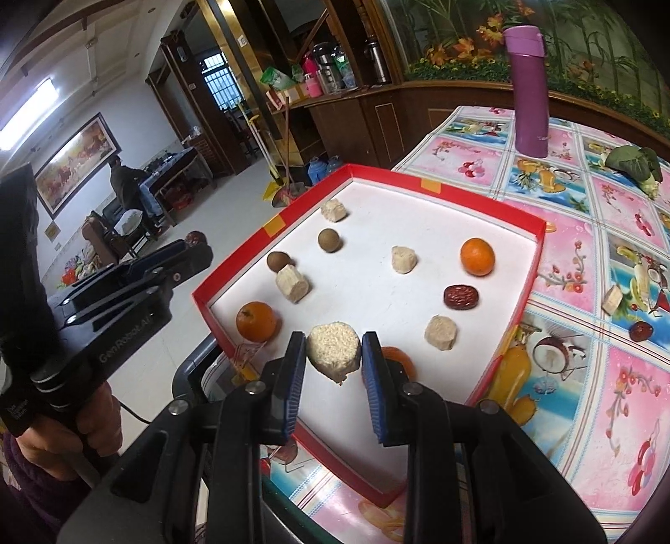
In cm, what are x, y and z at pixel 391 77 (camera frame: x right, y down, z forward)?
(32.8, -109.1, 107.6)

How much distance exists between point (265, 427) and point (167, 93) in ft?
17.150

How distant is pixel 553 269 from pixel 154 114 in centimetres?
535.9

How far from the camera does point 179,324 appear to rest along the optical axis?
1548mm

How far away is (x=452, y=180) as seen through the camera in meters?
0.301

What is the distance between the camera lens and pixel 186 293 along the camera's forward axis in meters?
1.761

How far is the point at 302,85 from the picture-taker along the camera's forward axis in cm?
145.8

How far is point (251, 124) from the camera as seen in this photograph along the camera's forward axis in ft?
6.080

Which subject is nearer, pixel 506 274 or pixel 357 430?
pixel 357 430

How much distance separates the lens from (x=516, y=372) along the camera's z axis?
137 millimetres

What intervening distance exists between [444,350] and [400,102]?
4.773 ft

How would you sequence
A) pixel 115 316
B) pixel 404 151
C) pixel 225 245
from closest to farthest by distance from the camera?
pixel 115 316
pixel 404 151
pixel 225 245

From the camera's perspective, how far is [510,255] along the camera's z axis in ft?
0.641

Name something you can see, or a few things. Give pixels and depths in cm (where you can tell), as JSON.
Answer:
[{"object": "puffed-rice cake", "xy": [334, 352], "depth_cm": 11.5}, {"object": "red tray", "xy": [532, 268]}]

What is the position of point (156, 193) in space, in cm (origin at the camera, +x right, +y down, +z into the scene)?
(-224.3, -106.0, 262.1)

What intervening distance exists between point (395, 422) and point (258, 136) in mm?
2363

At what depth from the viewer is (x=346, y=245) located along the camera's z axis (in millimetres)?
262

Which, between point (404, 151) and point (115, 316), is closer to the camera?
point (115, 316)
